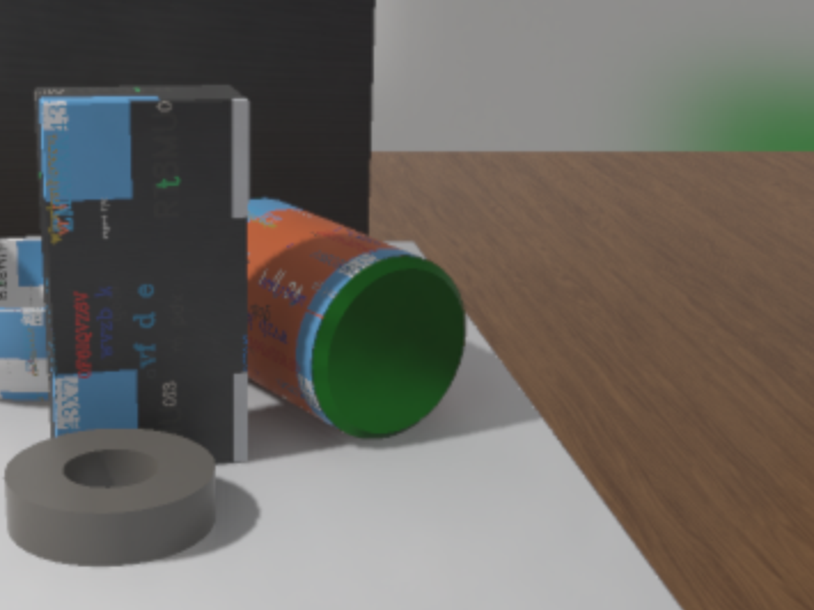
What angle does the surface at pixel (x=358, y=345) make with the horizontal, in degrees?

~90 degrees.

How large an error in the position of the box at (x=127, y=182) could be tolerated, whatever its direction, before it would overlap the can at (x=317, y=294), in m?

~0.013 metres.

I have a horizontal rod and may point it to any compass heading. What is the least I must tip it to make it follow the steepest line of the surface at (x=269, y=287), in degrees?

~59 degrees.

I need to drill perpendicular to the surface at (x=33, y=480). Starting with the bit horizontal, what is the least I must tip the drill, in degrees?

~90 degrees.

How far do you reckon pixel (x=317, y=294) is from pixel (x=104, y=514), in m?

~0.128 metres.

